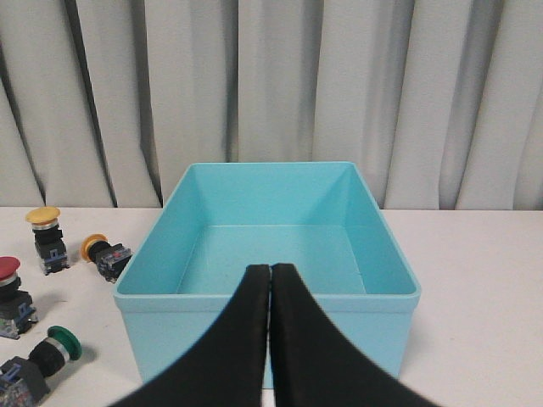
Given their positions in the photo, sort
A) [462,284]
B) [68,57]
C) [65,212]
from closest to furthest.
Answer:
[462,284]
[68,57]
[65,212]

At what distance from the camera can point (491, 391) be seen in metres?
0.35

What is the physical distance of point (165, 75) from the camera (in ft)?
1.88

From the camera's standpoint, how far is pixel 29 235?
24.08 inches

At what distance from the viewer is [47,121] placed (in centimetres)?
62.5

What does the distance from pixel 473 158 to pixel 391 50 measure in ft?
0.69

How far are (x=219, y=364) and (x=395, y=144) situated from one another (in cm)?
61.0

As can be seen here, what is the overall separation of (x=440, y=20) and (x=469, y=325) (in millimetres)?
370

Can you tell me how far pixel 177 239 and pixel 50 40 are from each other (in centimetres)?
32.9

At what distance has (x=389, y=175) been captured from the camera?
0.66 meters

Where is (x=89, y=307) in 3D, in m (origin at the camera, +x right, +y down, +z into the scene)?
(-0.197, 0.125, 0.463)

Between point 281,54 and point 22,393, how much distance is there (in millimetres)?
477

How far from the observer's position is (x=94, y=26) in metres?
0.55

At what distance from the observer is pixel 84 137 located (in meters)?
0.64

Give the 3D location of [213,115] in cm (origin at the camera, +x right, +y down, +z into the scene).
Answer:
(-8.0, -11.3, 60.7)

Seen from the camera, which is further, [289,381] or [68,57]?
[68,57]

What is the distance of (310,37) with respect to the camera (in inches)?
22.65

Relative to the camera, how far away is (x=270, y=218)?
616mm

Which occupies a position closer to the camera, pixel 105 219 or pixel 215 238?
pixel 215 238

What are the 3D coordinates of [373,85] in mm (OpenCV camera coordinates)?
(148, -153, 592)

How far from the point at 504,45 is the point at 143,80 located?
1.597ft

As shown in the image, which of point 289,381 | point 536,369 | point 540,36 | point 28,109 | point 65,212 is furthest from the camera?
point 65,212

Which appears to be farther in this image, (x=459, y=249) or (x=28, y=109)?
(x=28, y=109)
